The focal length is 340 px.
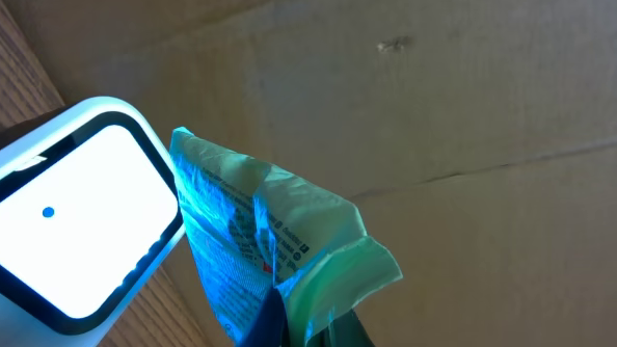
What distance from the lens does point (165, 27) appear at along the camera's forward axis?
22.6 centimetres

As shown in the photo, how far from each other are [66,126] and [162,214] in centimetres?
6.3

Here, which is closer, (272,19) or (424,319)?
(272,19)

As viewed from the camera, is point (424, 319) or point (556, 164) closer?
point (556, 164)

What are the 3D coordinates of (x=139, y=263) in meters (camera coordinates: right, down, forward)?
(-0.084, 0.045, 0.167)

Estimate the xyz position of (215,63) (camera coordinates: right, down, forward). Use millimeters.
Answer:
(-65, -76, 233)

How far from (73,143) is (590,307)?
386 mm

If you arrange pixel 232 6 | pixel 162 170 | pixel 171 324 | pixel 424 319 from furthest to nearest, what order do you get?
1. pixel 424 319
2. pixel 171 324
3. pixel 232 6
4. pixel 162 170

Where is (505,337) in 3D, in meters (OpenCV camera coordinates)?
(0.181, 0.150, 0.308)

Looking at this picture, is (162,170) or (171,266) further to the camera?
(171,266)

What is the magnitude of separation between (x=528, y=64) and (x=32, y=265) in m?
0.278

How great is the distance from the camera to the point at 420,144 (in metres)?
0.242

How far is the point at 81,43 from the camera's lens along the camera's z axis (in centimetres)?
23.4

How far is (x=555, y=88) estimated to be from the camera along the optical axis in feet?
0.703

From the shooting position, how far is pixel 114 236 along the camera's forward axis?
0.156m

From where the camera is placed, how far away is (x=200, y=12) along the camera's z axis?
0.220 m

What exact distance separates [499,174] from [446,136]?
1.94 inches

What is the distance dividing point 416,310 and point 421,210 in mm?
106

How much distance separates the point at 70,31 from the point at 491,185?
1.052 ft

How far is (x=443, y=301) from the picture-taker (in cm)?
30.0

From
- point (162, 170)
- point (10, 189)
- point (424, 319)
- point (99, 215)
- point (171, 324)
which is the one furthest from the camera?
point (424, 319)

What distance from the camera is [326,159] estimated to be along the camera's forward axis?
0.835 ft

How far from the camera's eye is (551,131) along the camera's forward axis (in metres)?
0.226
